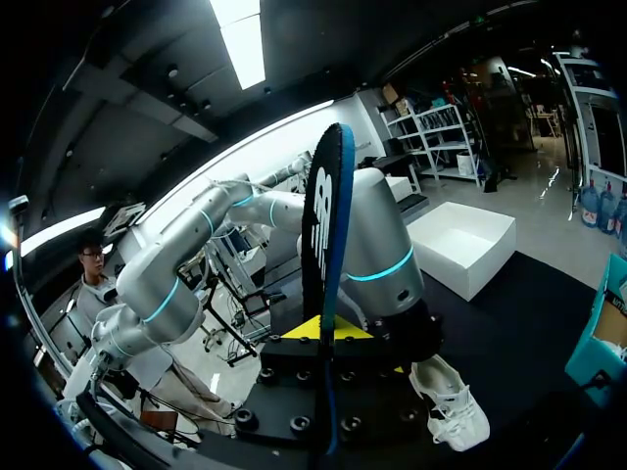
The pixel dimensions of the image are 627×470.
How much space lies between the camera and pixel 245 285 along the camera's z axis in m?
2.019

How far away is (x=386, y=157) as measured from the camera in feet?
13.432

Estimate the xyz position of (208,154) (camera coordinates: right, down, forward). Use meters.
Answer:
(-2.808, -2.031, 3.909)

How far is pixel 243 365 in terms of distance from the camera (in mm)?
1691

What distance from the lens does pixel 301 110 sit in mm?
3985

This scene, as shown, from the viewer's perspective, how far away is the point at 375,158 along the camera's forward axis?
14.945ft

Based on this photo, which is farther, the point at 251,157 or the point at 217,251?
the point at 251,157

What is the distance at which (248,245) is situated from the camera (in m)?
3.630

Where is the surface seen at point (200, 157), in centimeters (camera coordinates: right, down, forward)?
(-301.6, -197.9, 387.8)

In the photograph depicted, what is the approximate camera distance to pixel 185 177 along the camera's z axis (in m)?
3.801

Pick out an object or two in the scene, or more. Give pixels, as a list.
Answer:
- insole (323, 246)

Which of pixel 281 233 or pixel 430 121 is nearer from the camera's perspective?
pixel 281 233

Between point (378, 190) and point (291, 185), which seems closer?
point (378, 190)

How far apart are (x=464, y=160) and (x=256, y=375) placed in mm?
4131

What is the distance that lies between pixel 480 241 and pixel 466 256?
0.345 ft

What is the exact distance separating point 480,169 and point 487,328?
329.8 centimetres

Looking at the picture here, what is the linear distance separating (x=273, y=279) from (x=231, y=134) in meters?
4.195

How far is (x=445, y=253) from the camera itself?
73.5cm
